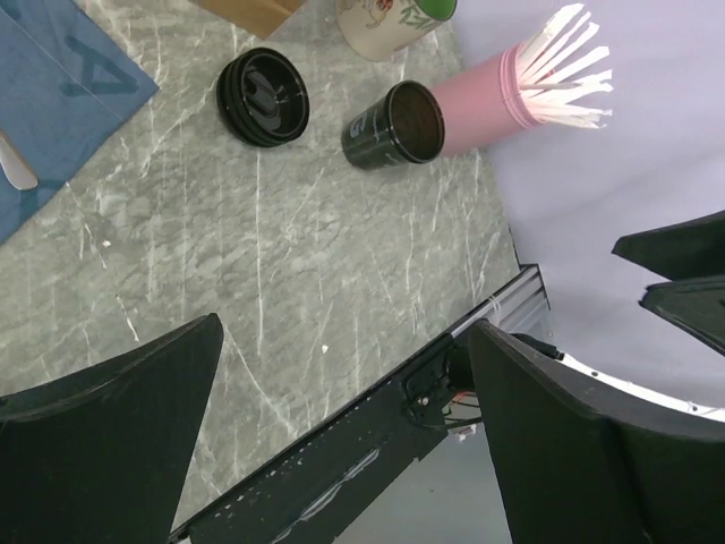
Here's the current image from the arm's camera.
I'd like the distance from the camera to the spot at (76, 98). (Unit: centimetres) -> 35.9 centimetres
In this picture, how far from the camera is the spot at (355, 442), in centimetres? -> 52.3 centimetres
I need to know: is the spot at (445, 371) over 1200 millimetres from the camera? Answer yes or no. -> No
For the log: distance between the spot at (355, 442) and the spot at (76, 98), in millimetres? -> 442 millimetres
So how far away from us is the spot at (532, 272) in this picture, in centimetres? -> 80.6 centimetres
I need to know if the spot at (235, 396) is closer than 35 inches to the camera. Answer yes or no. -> Yes
